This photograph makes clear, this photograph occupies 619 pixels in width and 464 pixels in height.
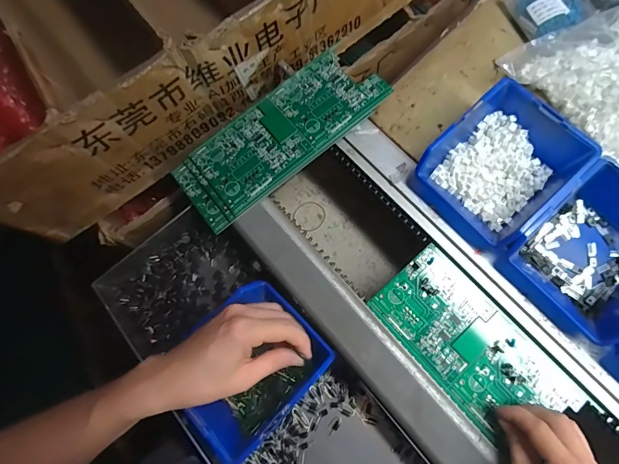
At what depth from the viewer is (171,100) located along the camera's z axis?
39.5 cm

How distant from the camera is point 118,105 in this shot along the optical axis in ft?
1.19

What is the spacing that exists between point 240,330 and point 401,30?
464 millimetres

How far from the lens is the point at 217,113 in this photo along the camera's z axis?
0.46 m

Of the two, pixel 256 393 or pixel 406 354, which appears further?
pixel 256 393

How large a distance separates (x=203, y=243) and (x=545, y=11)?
0.47 metres

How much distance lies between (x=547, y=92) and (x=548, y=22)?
3.16 inches

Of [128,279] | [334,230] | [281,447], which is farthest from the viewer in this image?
[334,230]

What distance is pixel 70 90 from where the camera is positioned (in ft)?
1.31

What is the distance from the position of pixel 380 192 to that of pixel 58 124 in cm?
30.7

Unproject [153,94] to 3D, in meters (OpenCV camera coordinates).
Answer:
(-0.150, -0.135, 0.375)

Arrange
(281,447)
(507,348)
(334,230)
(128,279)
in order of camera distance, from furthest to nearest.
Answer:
(334,230) → (128,279) → (281,447) → (507,348)

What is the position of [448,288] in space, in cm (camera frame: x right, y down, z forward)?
(14.3, 5.8, 35.5)

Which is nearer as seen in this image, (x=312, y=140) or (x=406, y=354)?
(x=406, y=354)

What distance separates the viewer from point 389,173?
38.6cm

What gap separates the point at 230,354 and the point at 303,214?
26.1 centimetres

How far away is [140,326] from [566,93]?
533 mm

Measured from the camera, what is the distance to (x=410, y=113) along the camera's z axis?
42.0cm

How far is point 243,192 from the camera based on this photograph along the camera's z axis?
0.39 meters

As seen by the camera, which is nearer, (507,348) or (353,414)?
(507,348)

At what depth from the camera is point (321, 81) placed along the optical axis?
0.41 m

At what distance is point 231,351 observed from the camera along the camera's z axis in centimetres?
28.2

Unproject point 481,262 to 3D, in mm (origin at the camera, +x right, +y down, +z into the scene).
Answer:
(174, 31, 347)
